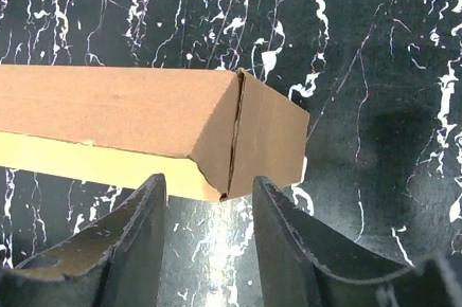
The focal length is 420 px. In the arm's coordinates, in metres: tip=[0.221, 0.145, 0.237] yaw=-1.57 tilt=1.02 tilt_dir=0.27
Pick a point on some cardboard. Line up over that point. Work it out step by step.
Cardboard: at (212, 129)
Where the gripper would land: (317, 174)
Offset right in the image ≈ -0.004 m
Offset up in the image ≈ 0.021 m
Image right, in the arm's axes = (cos(yaw), sin(yaw)) = (cos(-1.57), sin(-1.57)) = (0.001, -1.000)
Image up, in the arm's axes = (-sin(yaw), cos(yaw)) = (1.000, 0.001)
Move = offset right × image right + offset up × image up = -0.004 × (0.001, -1.000) + 0.021 × (1.000, 0.001) = (0.021, 0.004) m
New position = tip + move = (0.221, 0.145) + (0.021, 0.004) = (0.242, 0.149) m
Distance to move = √(0.021² + 0.004²) = 0.021 m
Lined up to begin with (within 0.02 m)? 0.021 ≥ 0.02, so no
